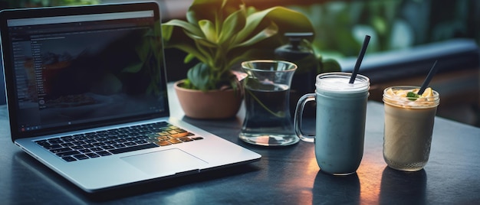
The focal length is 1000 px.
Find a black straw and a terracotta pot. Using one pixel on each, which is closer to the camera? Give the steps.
Black straw: pixel (360, 59), depth ≈ 141.2 cm
Terracotta pot: pixel (208, 102), depth ≈ 169.6 cm
Comparison: 141.2 < 169.6
Answer: black straw
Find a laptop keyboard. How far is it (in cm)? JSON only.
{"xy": [116, 141], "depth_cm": 150.9}
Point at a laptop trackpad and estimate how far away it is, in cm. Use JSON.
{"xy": [165, 161], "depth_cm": 142.8}
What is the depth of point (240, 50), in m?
1.72
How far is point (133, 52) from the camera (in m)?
1.62
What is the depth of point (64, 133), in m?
1.55
